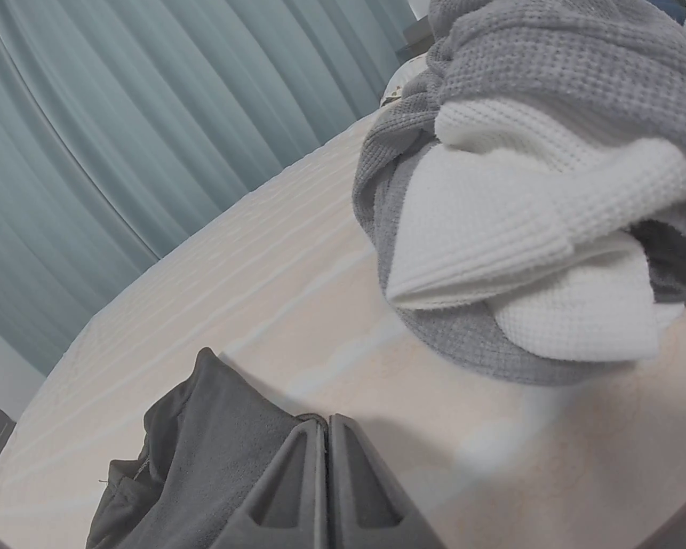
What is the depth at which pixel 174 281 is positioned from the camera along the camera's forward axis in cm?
50.8

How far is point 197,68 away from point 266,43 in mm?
313

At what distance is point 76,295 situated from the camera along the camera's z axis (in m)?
1.20

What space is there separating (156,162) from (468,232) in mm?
1393

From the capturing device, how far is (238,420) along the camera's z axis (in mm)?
119

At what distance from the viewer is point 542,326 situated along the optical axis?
7.6 centimetres

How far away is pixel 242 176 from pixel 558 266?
1.29 meters

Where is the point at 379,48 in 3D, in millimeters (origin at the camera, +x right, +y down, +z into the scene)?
(191, -1059, 1080)

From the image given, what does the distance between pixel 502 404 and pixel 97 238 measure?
5.528 ft

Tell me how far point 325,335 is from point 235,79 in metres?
1.26

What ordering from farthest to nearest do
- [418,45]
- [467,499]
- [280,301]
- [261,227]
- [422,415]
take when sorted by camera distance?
1. [418,45]
2. [261,227]
3. [280,301]
4. [422,415]
5. [467,499]

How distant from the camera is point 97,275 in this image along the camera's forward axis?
118.4cm

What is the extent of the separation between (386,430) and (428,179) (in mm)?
98

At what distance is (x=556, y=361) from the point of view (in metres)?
0.08

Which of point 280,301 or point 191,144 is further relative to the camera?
point 191,144

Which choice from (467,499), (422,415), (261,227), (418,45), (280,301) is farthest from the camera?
(418,45)

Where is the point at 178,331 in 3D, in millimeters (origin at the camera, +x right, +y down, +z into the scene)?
(-191, 67, 287)

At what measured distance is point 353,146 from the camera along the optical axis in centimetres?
56.5

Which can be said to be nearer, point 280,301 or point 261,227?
point 280,301

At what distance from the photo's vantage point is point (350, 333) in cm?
15.5

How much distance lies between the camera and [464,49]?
7.1cm

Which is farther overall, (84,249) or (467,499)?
(84,249)

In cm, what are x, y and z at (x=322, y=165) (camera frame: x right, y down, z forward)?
(-4.3, -23.9, 58.2)
